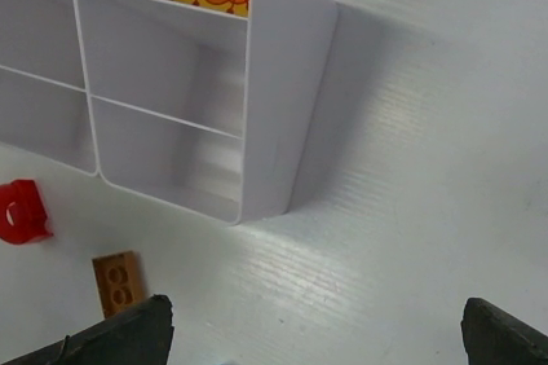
Left or right: which way does the orange-brown brick at (x=118, y=272) travel to reach the small red lego at (x=17, y=215) in this shot?
[a] left [b] right
a
Select up or down. In the frame, which way is the orange-brown brick at (x=118, y=272) from the small red lego at (x=17, y=215)?
[a] up [b] down
b
